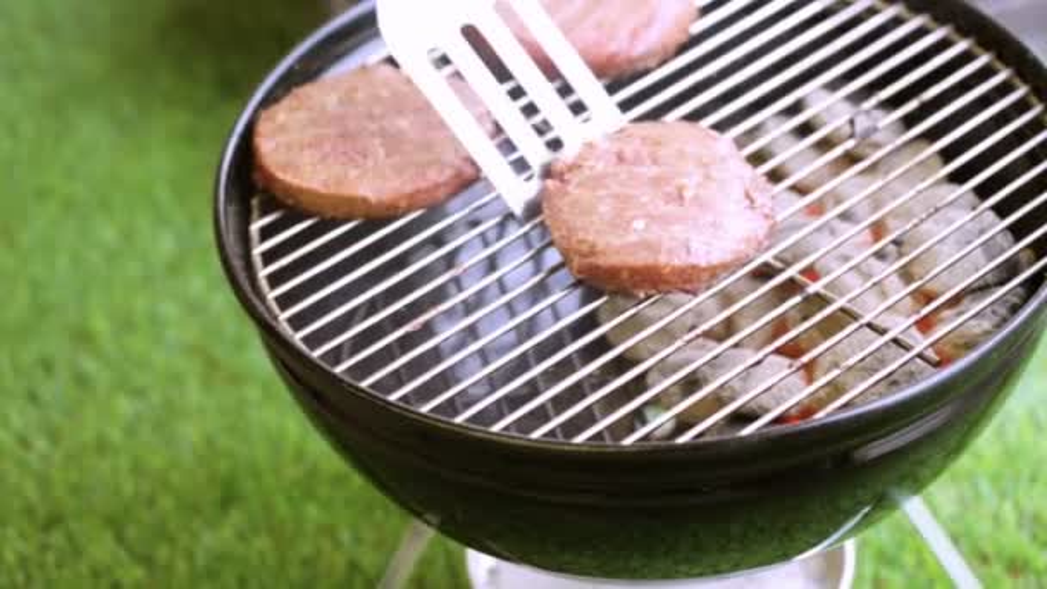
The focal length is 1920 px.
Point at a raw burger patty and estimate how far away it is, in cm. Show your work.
Location: (362, 147)
Endpoints: (255, 147), (491, 131)
Size in pixels = √((491 − 255)² + (147 − 131)²) = 237 px
Actual size ≈ 11.3 cm
Distance from the camera = focal length × actual size / size in pixels = 1920 × 11.3 / 237 = 91.5 cm
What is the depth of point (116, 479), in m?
1.198
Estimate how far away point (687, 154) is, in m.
0.879
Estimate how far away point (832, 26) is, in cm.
95.4
